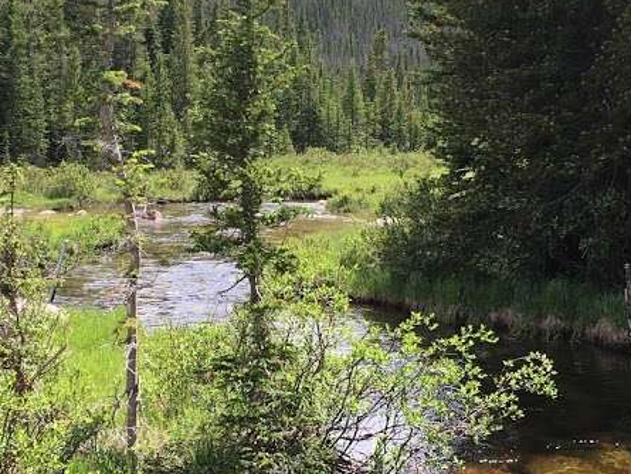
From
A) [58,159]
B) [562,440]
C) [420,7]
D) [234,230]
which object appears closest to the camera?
[234,230]

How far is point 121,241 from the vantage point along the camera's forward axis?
1020cm

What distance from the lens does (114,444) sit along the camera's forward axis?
32.6 ft

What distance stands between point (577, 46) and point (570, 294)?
6148 millimetres

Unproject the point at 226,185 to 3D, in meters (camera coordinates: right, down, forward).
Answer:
(-1.14, -0.65, 10.36)

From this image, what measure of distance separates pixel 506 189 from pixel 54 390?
1585 centimetres

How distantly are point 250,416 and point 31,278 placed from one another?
10.1 feet

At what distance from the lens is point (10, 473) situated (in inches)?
303

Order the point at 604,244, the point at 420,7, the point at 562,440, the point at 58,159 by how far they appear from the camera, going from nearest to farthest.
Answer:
the point at 562,440 < the point at 604,244 < the point at 420,7 < the point at 58,159

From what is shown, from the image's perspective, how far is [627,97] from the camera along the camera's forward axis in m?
17.6

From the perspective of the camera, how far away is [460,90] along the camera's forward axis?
71.1 feet

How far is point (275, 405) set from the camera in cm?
1004

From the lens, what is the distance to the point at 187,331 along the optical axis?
11930 millimetres

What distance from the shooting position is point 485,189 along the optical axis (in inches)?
890

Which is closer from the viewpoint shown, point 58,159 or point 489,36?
point 489,36

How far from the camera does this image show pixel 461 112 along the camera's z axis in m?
21.6

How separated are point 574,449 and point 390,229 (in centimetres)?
1309

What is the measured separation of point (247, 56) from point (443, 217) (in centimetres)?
1391

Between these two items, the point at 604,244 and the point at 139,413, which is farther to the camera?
the point at 604,244

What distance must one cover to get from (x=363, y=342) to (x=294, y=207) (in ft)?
6.42

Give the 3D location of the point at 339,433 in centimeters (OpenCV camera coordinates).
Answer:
(33, 273, 1120)

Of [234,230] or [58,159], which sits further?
[58,159]

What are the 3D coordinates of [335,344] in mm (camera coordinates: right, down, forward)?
(262, 1427, 10751)
